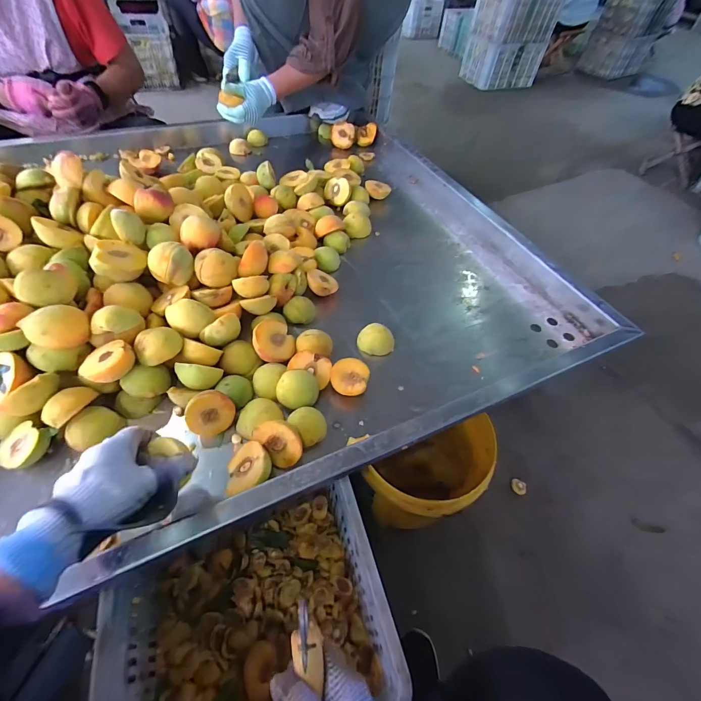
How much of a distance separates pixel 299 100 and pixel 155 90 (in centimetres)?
182.4

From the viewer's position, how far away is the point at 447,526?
0.773 meters

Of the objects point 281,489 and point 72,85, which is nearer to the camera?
point 281,489

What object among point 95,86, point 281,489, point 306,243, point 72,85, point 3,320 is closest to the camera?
point 281,489

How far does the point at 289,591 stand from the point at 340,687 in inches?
15.73

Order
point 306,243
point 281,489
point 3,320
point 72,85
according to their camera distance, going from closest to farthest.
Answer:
point 281,489, point 3,320, point 306,243, point 72,85

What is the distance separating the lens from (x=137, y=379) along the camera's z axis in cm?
49.5

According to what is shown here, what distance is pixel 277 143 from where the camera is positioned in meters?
1.045

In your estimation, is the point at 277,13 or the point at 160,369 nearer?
the point at 160,369

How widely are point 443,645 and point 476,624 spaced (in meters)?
0.079

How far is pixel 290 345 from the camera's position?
554 mm

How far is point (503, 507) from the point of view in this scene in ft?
2.850

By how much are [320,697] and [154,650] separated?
0.417 meters

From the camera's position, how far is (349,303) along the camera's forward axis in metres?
0.668

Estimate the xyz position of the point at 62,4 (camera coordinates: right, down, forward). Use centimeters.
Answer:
(-74.0, -88.8, 91.1)

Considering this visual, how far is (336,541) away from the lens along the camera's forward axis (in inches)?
26.69

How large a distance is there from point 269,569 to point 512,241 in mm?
799

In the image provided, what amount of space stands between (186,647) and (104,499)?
0.425 meters

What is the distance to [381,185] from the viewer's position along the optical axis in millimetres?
885

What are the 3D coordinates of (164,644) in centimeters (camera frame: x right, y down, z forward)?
(-28.9, 45.7, 55.1)

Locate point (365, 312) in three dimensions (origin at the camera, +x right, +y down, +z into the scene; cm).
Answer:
(2.8, -6.8, 64.4)

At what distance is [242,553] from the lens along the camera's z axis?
641 millimetres

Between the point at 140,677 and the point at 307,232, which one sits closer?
the point at 140,677
